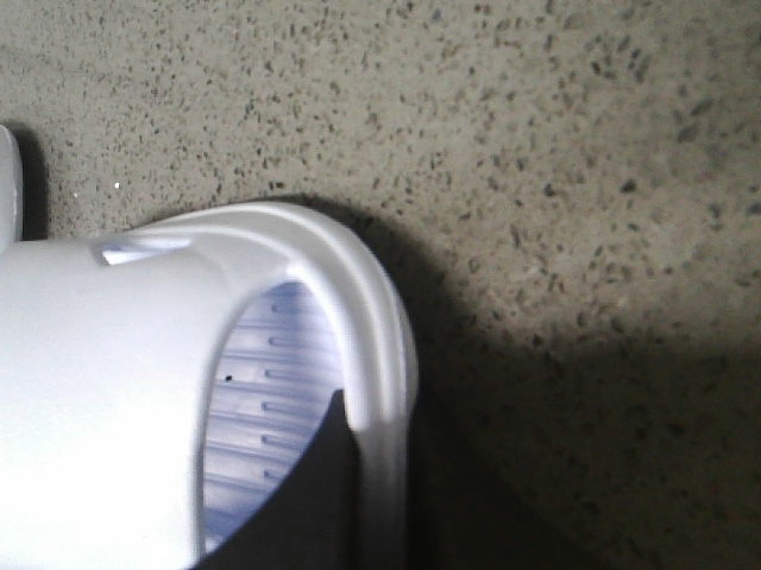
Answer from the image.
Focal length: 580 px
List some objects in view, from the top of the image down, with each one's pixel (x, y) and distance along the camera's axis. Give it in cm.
- white plastic object: [11, 177]; 24.7 cm
- white plastic object: [159, 381]; 12.8 cm

